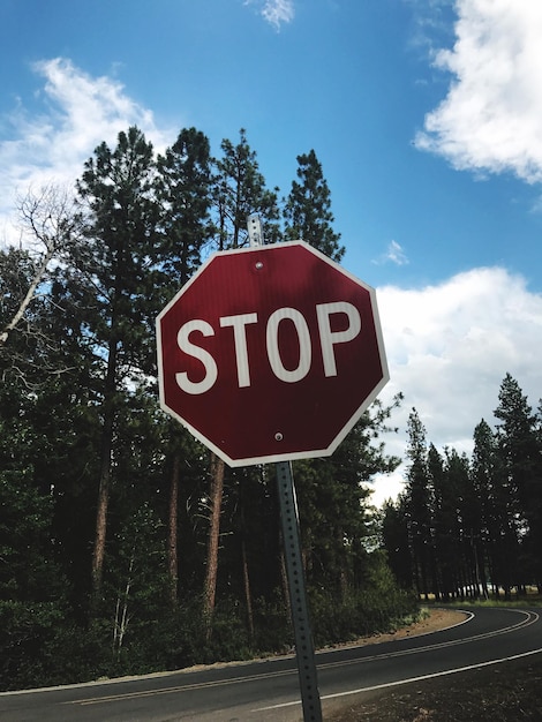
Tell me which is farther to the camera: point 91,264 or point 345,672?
point 91,264

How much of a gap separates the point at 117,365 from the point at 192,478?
12.9m

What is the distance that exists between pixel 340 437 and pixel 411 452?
69.3m

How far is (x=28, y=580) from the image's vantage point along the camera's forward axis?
16672 mm

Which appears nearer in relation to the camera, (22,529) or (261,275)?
(261,275)

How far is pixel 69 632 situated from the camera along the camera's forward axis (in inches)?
614

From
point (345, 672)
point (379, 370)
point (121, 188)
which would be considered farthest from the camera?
point (121, 188)

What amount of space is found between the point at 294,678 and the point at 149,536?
10263 mm

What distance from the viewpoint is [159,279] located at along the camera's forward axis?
2092 centimetres

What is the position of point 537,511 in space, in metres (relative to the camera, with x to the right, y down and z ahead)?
(21.81, 12.29, 43.31)

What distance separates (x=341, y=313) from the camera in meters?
1.82

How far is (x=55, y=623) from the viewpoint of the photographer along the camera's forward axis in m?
16.3

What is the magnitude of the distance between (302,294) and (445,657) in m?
15.3

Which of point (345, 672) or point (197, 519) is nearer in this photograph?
point (345, 672)

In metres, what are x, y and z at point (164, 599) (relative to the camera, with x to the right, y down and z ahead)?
(-3.84, 8.58, 19.11)

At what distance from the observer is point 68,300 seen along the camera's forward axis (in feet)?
60.3

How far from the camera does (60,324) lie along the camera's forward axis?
61.9 feet

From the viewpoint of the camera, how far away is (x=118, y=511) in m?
23.5

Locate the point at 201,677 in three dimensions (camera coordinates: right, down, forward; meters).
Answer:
(-1.76, 7.98, 13.37)

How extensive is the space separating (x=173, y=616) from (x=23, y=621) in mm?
4902

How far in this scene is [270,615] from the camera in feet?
73.5

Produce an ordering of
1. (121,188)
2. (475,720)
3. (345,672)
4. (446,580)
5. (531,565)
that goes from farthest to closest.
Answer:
(446,580) → (531,565) → (121,188) → (345,672) → (475,720)

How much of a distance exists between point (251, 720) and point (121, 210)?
17988 mm
